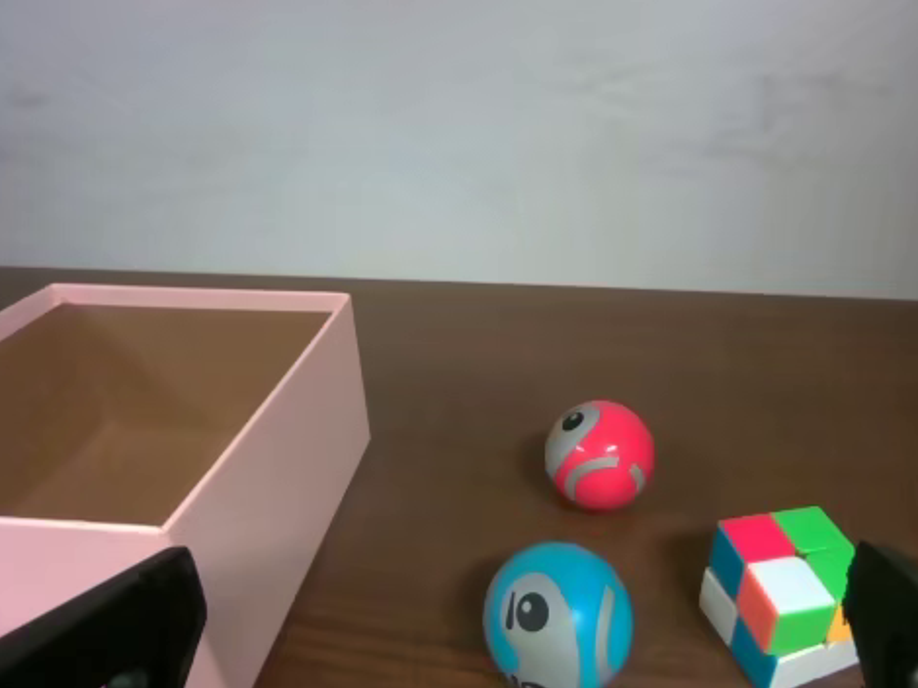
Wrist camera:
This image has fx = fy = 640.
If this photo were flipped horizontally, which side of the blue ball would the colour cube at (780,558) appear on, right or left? Left.
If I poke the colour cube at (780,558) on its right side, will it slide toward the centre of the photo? Yes.
